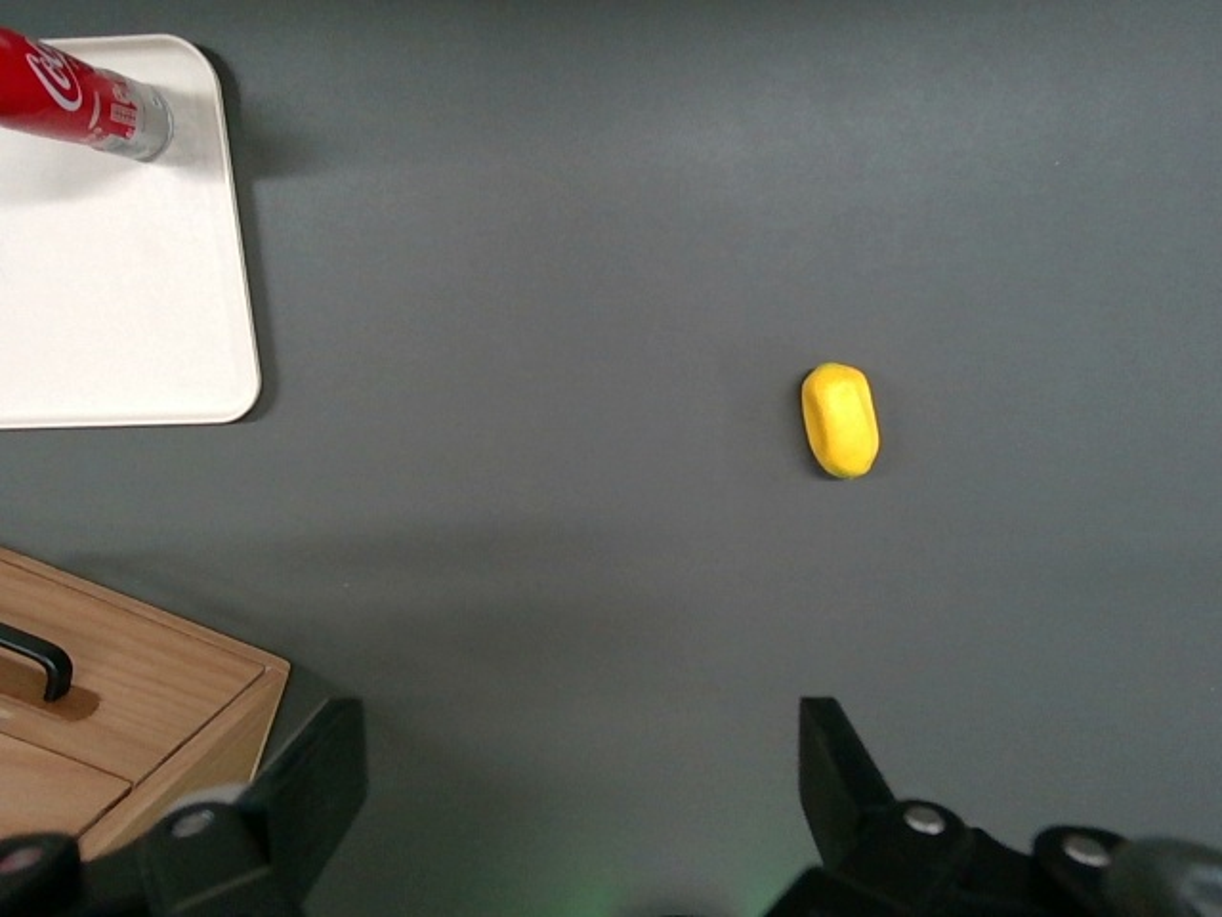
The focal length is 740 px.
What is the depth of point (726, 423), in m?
0.549
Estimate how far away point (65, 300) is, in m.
0.544
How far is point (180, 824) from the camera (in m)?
0.096
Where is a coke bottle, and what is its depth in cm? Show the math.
Location: (75, 100)
Opposite edges: (63, 141), (92, 66)
Size in pixels = √((92 - 63)² + (141 - 66)²) = 80 px
Physical size ≈ 4.9 cm
Depth = focal length × physical size / size in pixels = 740 × 4.9 / 80 = 45.3 cm
